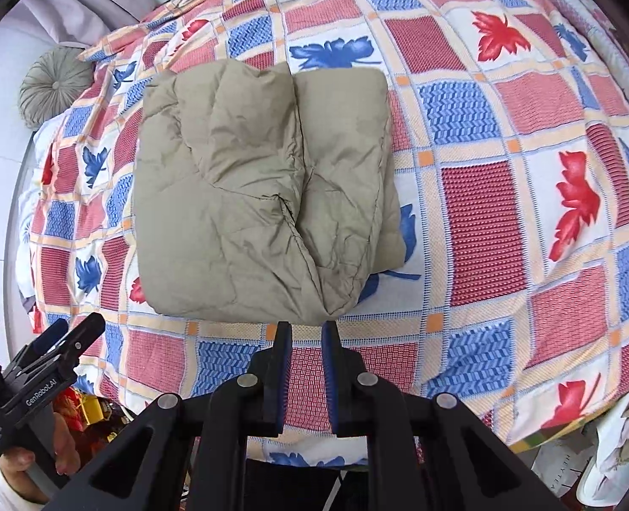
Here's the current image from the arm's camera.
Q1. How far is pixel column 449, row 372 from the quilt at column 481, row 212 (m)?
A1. 0.170

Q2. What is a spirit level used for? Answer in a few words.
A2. Checking surfaces are level or plumb

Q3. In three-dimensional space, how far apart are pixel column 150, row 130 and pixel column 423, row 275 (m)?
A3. 0.354

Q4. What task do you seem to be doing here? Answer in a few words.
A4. Folding a padded garment

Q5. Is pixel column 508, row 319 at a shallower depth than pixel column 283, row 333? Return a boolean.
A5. False

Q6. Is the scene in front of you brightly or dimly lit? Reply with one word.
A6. Brightly

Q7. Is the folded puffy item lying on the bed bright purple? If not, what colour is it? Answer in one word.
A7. Khaki

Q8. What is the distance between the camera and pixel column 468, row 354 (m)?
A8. 0.214

